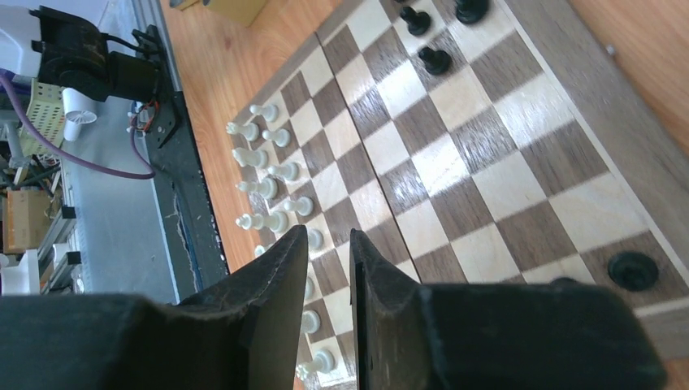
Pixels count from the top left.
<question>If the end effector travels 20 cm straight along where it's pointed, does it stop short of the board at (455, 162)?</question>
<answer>no</answer>
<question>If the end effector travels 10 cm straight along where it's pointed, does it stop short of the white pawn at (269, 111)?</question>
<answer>yes</answer>
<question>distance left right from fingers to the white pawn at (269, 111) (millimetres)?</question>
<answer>Approximately 61 mm to the left.</answer>
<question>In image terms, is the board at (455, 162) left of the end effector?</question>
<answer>no</answer>
